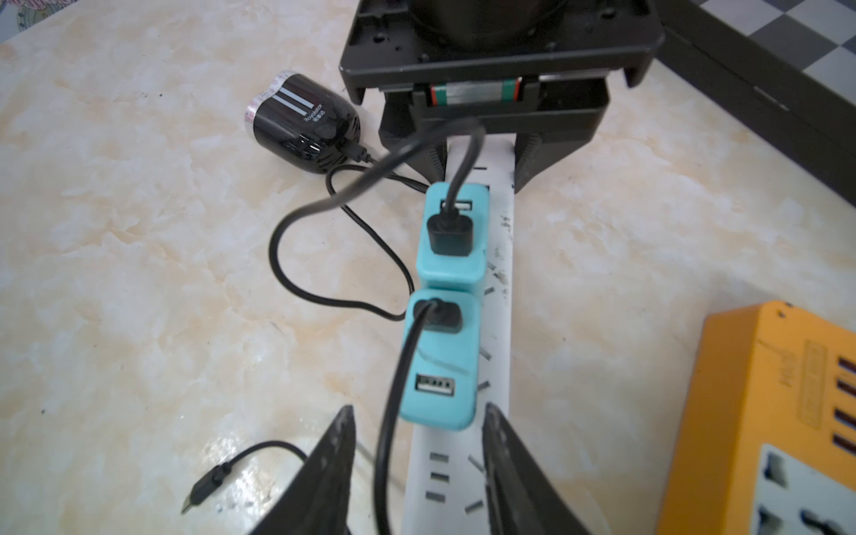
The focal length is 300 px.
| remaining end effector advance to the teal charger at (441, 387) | 0.010 m |
